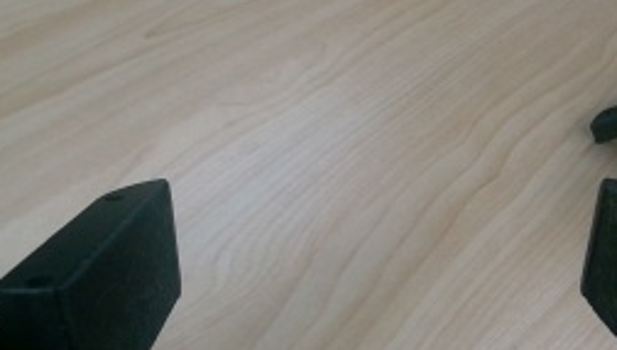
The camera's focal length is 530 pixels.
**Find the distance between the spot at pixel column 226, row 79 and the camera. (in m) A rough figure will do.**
approx. 0.31 m

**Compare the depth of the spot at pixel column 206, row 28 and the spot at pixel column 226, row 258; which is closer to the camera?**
the spot at pixel column 226, row 258

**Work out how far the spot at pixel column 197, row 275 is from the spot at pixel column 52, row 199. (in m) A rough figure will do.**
approx. 0.08 m

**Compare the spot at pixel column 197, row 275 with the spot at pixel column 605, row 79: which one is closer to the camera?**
the spot at pixel column 197, row 275

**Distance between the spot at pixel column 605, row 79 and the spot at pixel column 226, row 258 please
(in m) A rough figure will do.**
approx. 0.28 m

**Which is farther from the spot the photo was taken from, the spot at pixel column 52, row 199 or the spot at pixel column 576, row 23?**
the spot at pixel column 576, row 23

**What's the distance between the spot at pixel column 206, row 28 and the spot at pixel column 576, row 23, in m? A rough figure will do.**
approx. 0.26 m

